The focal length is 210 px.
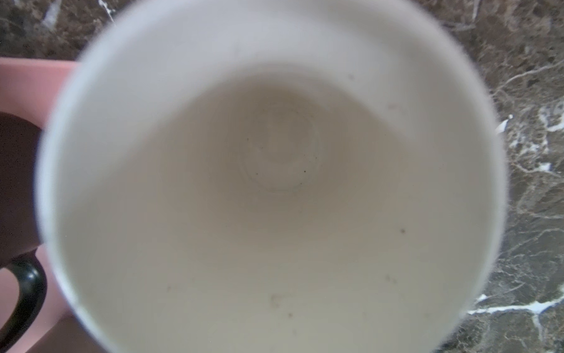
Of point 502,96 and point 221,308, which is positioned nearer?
point 221,308

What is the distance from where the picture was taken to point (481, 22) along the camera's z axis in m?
0.121

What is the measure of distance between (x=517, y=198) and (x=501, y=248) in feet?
0.137

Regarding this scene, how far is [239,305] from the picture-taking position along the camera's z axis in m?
0.072

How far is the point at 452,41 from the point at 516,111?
0.213 feet

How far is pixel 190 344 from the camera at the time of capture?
0.059 metres

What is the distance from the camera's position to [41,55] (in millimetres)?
124

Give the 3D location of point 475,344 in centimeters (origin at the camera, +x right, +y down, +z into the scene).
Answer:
(18.7, 15.1, 19.6)

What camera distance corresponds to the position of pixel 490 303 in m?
0.181

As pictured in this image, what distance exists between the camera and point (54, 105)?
0.129 m

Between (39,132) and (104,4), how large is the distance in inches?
3.19

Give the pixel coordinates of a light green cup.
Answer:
(273, 186)

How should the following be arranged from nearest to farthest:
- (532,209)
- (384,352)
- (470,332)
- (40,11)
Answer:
1. (384,352)
2. (40,11)
3. (532,209)
4. (470,332)

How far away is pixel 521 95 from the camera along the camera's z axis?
13.2 cm

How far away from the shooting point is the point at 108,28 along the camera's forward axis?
0.397ft

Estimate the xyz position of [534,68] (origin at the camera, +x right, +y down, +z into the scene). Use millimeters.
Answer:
(158, -63, 128)

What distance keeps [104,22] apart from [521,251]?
0.328m

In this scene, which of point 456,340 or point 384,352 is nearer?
point 384,352
